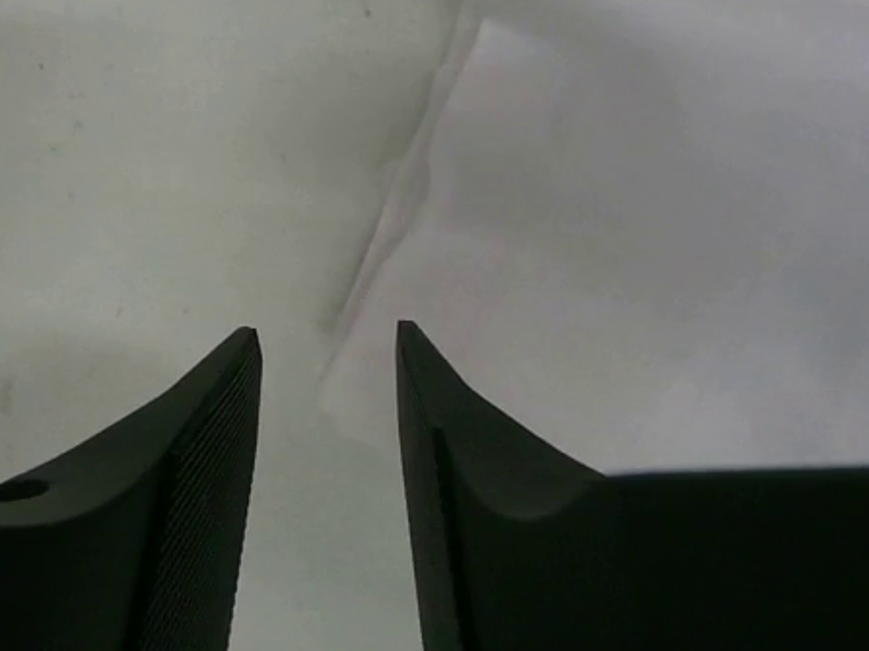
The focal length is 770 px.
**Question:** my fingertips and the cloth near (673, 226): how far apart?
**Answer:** 9.8 cm

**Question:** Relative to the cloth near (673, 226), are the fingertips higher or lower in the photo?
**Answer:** lower

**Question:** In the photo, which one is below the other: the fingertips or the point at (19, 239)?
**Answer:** the fingertips

